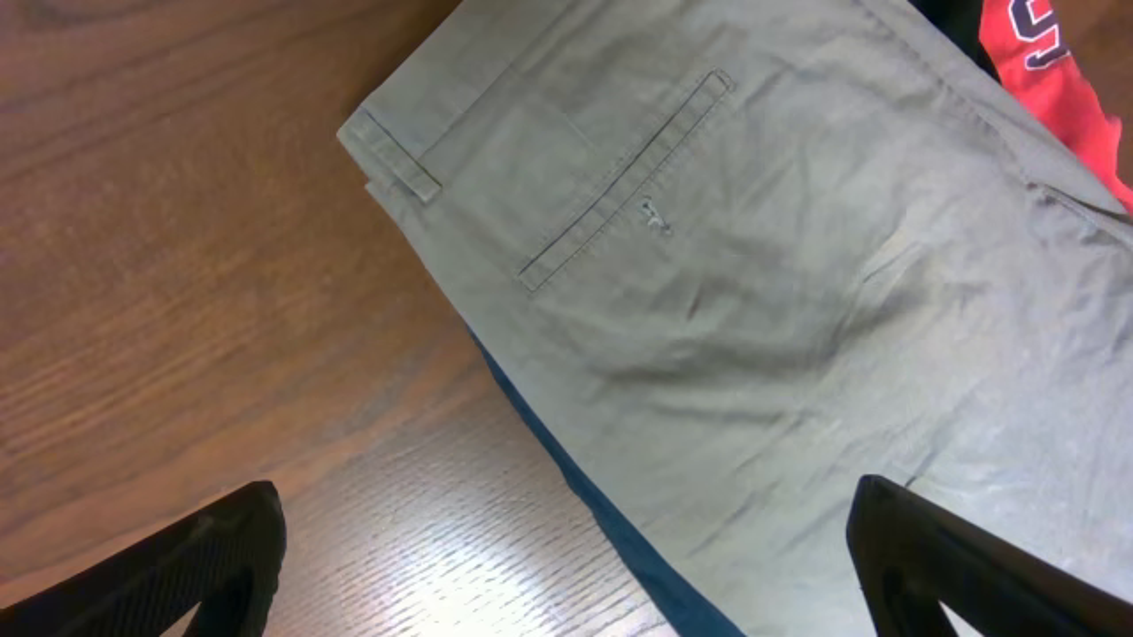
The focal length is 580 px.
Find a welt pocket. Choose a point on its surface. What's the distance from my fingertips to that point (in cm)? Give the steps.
Where the fingertips would meet: pixel (560, 527), depth ≈ 9.5 cm
Welt pocket: pixel (714, 87), depth ≈ 27.0 cm
Forward = object depth - fingertip depth = 27.0 - 9.5 = 17.5 cm
Right of the fingertips ≈ 7.2 cm
Down from the fingertips ≈ -14.3 cm
Total distance = √(forward² + right² + down²) = √(17.5² + 7.2² + (-14.3)²) = 23.7 cm
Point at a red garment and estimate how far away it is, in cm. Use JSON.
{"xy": [1020, 36], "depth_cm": 31.8}
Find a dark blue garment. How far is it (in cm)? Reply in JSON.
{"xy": [685, 609], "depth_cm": 30.9}
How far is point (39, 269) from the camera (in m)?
0.269
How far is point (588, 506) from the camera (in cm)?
30.6
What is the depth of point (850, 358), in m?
0.289
